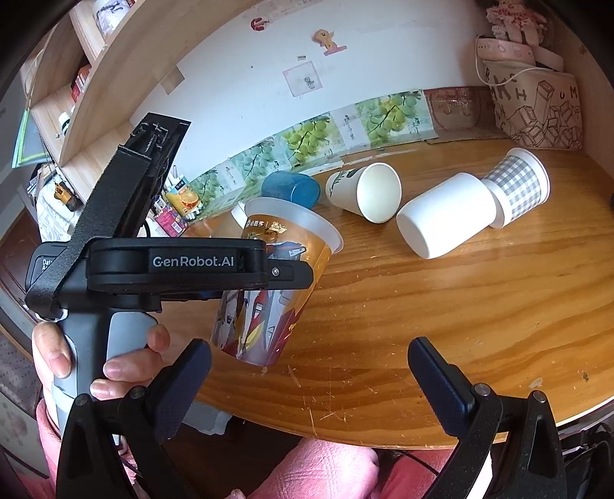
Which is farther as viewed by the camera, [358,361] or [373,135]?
[373,135]

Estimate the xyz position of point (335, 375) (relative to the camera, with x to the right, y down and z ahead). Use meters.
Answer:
(0.020, 0.085, 0.180)

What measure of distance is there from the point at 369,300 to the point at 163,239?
0.181m

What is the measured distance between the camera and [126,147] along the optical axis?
0.266 feet

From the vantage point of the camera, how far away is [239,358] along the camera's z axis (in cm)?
15.0

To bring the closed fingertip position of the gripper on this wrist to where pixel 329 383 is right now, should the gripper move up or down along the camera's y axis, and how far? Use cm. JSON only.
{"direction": "down", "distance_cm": 5.5}

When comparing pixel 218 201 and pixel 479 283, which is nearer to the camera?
pixel 479 283

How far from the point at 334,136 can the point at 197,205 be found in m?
0.458

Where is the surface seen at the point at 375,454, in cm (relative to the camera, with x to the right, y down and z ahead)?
(8.1, 22.9, 22.3)

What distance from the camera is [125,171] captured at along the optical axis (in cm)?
8.1

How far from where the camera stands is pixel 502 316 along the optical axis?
14.2cm

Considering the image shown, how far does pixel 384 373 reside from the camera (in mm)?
164

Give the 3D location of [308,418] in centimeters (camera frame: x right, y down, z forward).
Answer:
(-0.2, 11.7, 16.3)

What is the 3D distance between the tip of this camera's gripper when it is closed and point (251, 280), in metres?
0.054

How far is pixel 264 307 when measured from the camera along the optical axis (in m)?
0.153

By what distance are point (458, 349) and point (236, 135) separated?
637 millimetres

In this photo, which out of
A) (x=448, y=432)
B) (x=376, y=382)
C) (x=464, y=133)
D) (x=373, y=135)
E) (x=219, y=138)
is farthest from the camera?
(x=219, y=138)

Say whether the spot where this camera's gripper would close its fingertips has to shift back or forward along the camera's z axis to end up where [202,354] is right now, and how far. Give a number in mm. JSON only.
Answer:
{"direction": "back", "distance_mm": 32}

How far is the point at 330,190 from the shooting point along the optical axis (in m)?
0.302

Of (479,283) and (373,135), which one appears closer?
(479,283)

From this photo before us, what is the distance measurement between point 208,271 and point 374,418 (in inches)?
5.81

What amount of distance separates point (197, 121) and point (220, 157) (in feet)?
0.429

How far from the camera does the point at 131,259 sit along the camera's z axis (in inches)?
2.80

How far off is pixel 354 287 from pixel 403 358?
89 mm

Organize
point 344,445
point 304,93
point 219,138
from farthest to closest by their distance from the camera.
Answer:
point 219,138 > point 304,93 > point 344,445

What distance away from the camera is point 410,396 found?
142 millimetres

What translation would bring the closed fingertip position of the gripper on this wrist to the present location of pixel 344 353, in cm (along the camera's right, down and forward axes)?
(2.7, 3.3, 6.1)
